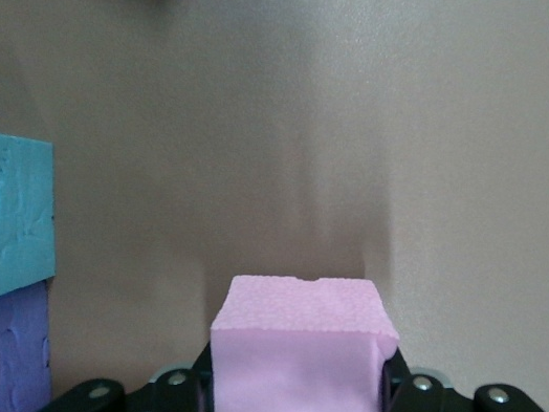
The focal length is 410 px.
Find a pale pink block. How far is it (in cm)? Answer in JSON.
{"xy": [301, 347], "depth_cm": 12.4}
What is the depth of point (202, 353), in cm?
13.2
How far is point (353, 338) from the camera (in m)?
0.12
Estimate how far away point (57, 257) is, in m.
0.18
